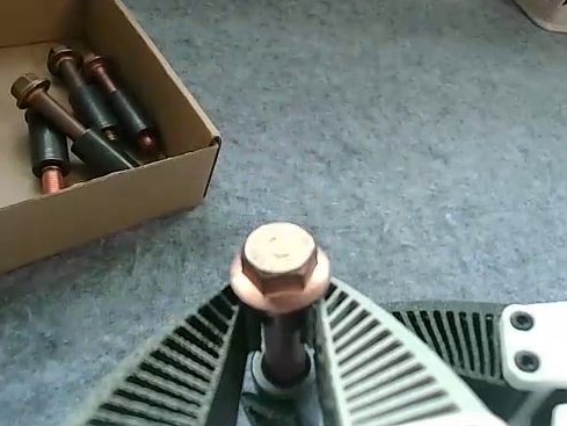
Query: Give me the range from the camera to the spot at pixel (x=26, y=320).
(1) 20.0 inches
(2) 9.1 inches
(3) 13.5 inches
(4) 29.7 inches
Result: 2
Query: What depth would a depth sensor at the camera report for the spot at pixel (x=271, y=330)?
(1) 10.4 inches
(2) 4.6 inches
(3) 6.9 inches
Result: 2
Query: Distance of the spot at pixel (x=253, y=317) from the lens?
(1) 3.1 inches
(2) 6.8 inches
(3) 4.6 inches
(4) 10.1 inches
Result: 3
